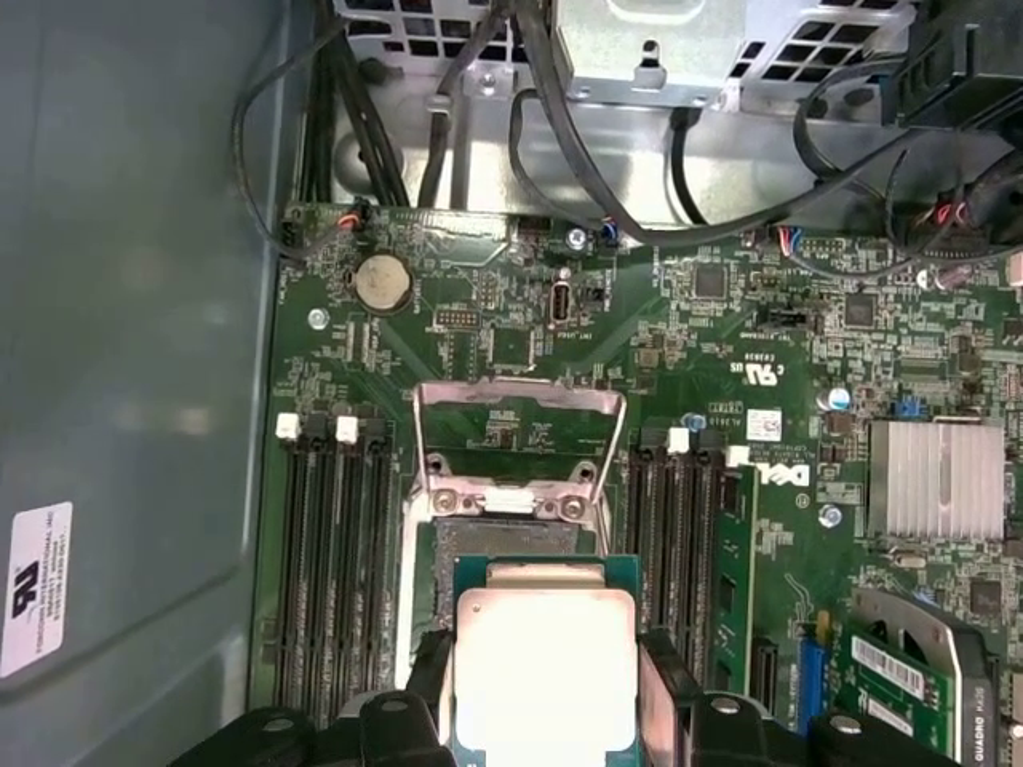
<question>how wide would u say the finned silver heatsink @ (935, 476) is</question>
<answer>around 47 millimetres</answer>
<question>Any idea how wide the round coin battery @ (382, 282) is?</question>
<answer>around 22 millimetres</answer>
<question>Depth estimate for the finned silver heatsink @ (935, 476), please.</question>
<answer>around 227 millimetres</answer>
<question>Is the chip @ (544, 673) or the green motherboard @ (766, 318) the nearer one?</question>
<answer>the chip</answer>
